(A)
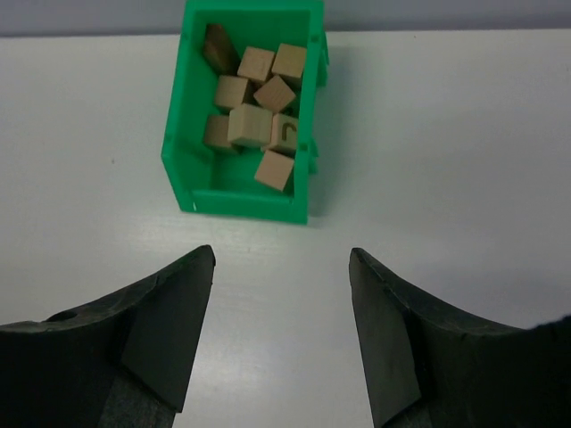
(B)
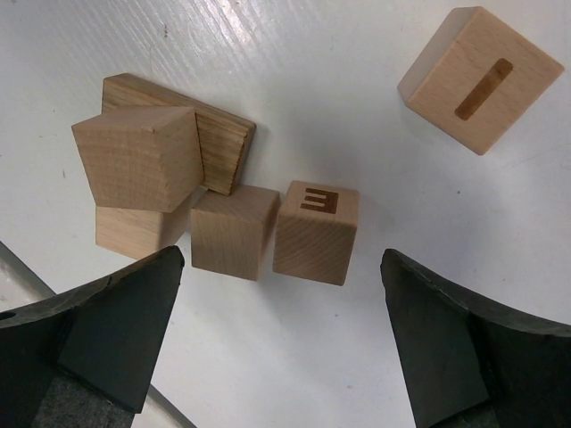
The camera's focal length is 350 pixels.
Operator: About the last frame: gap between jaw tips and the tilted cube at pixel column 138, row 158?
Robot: 0.068 metres
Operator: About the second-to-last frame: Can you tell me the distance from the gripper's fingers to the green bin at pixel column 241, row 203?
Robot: 0.167 metres
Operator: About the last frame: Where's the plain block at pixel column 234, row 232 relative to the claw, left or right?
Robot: left
